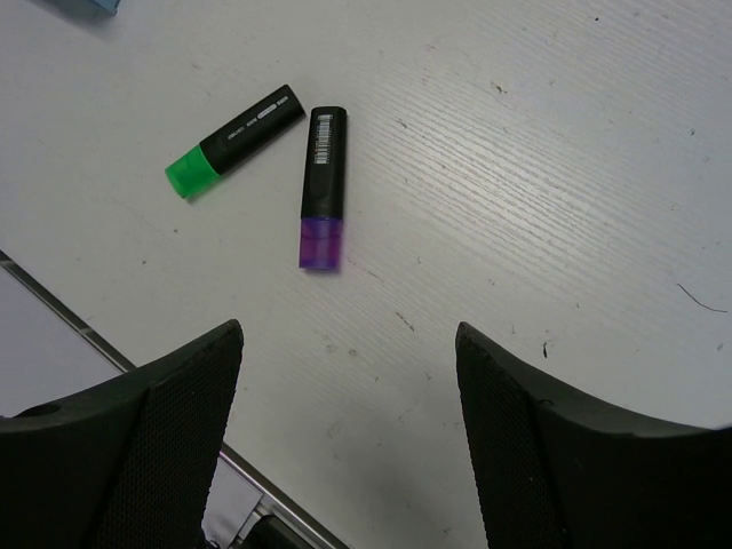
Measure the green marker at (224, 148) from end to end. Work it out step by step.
Physical size ~ 10.4 cm
Edges: (174, 188), (294, 95)
Size in pixels = sqrt((294 - 174)**2 + (188 - 95)**2) = 152 px
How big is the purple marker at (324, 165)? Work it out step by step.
Physical size ~ 10.4 cm
Edges: (319, 269), (328, 107)
Size in pixels = sqrt((328 - 319)**2 + (269 - 107)**2) = 162 px
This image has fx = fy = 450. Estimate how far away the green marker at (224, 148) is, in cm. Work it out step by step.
Distance from the camera = focal length * physical size / size in pixels = 450 * 10.4 / 152 = 30.8 cm
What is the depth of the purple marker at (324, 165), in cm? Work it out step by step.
Distance from the camera = focal length * physical size / size in pixels = 450 * 10.4 / 162 = 28.9 cm
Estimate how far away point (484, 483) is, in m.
0.113
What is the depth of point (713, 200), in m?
0.244
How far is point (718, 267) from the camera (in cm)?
24.2
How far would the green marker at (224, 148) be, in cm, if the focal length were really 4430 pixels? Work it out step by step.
Distance from the camera = focal length * physical size / size in pixels = 4430 * 10.4 / 152 = 303.1 cm
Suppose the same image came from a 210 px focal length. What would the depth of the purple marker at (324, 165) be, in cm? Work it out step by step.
Distance from the camera = focal length * physical size / size in pixels = 210 * 10.4 / 162 = 13.5 cm
